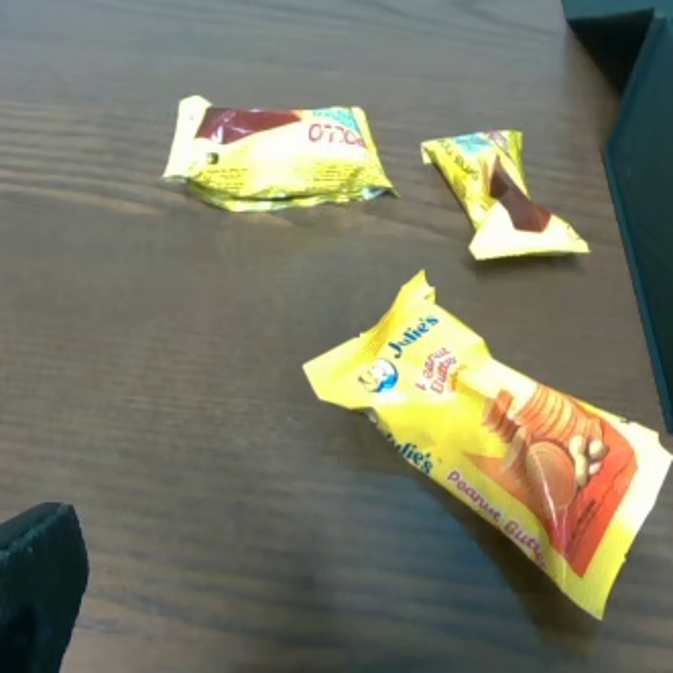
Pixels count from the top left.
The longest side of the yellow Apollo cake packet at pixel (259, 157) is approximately 0.095m.
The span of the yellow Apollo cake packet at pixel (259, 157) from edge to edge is 0.046m.
